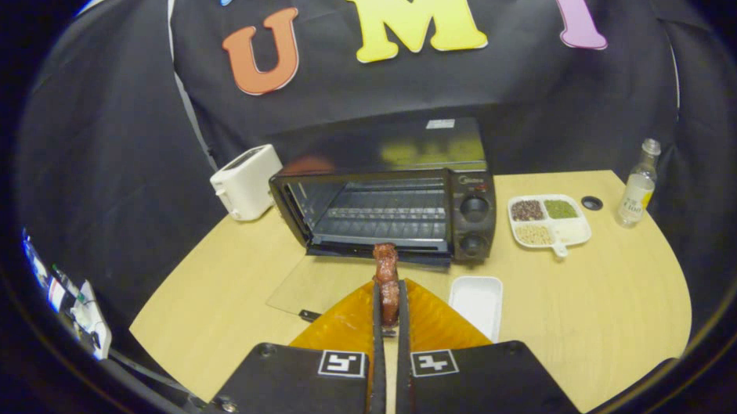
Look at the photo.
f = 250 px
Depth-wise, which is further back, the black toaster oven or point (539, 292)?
The black toaster oven.
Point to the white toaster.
(245, 181)
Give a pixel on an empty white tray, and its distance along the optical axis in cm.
(476, 301), 31 cm
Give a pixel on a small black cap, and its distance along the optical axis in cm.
(591, 203), 39 cm
